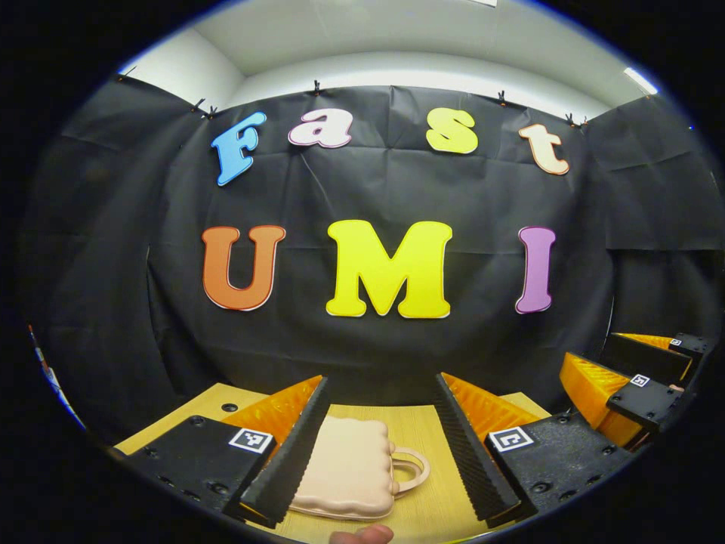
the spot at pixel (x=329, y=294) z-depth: 0.63 m
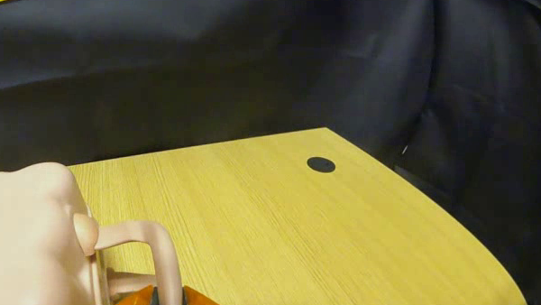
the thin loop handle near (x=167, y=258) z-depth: 0.13 m
